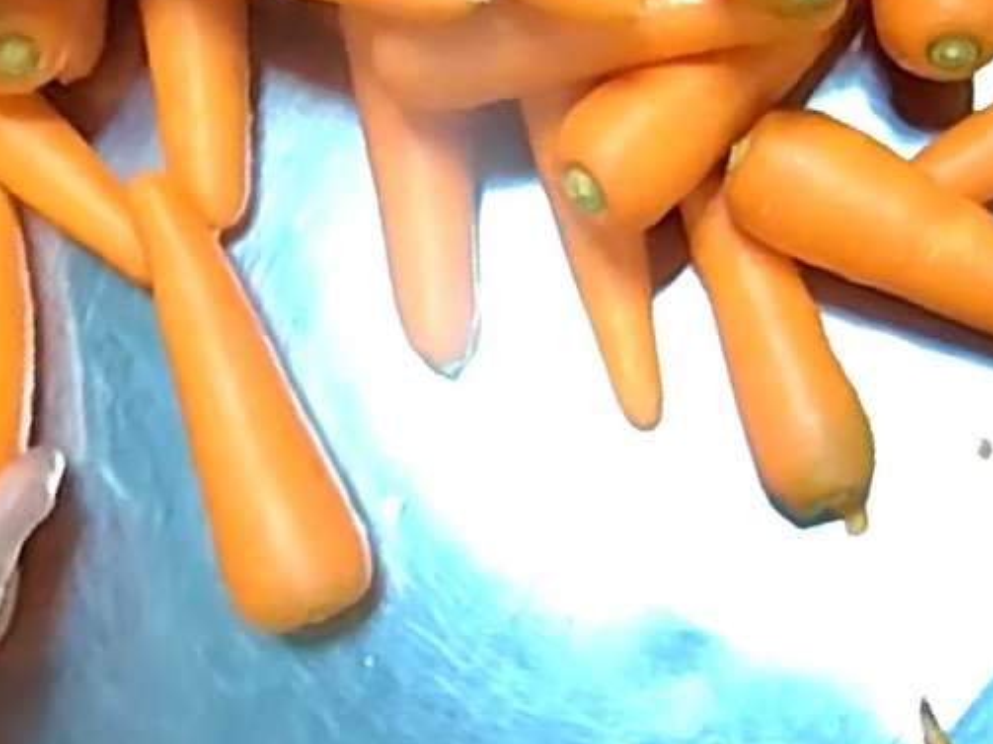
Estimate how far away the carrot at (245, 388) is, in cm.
50.1
